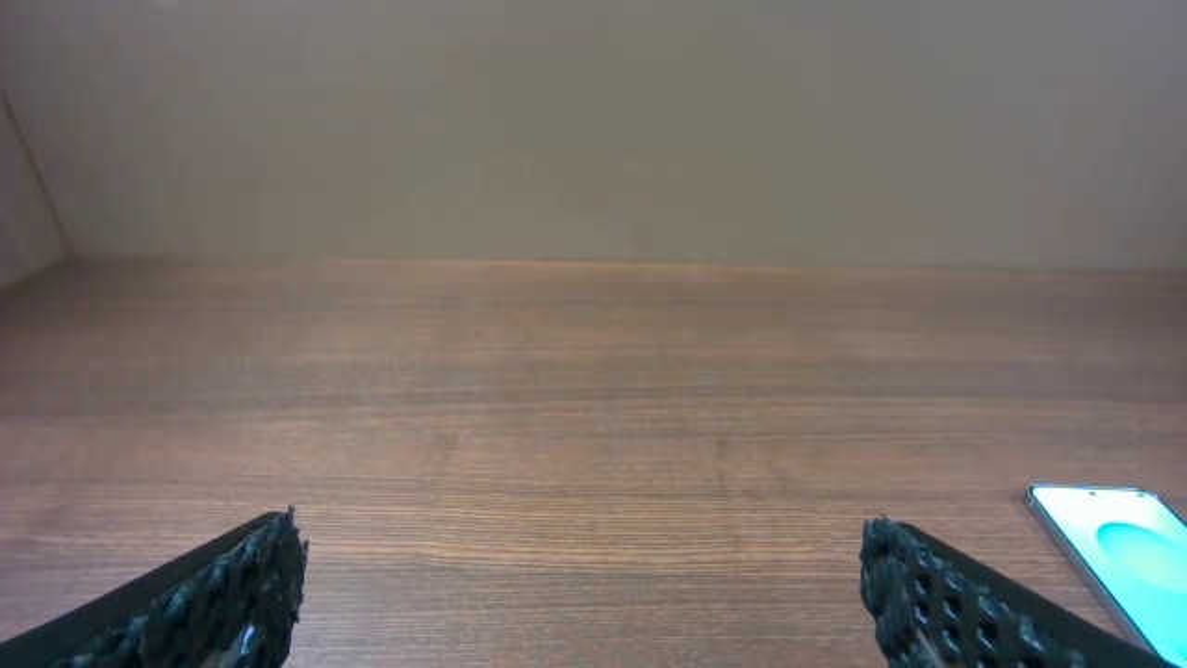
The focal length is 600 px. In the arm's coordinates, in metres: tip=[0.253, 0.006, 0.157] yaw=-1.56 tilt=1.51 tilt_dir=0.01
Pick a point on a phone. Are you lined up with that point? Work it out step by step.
Phone: pixel (1119, 531)
Spot straight below the gripper: below the image
Offset right in the image ≈ 0.280 m
Offset up in the image ≈ 0.158 m
Image right, in the arm's axes = (cos(yaw), sin(yaw)) = (cos(-1.56), sin(-1.56)) = (0.011, -1.000)
Image up, in the arm's axes = (-sin(yaw), cos(yaw)) = (1.000, 0.011)
Move = offset right · image right + offset up · image up = 0.280 · (0.011, -1.000) + 0.158 · (1.000, 0.011) = (0.161, -0.278) m
Target = tip + move = (0.253, 0.006) + (0.161, -0.278) = (0.414, -0.272) m
Length of the move = √(0.161² + (-0.278)²) = 0.321 m
Lined up (within 0.02 m)? 0.321 ≥ 0.02, so no
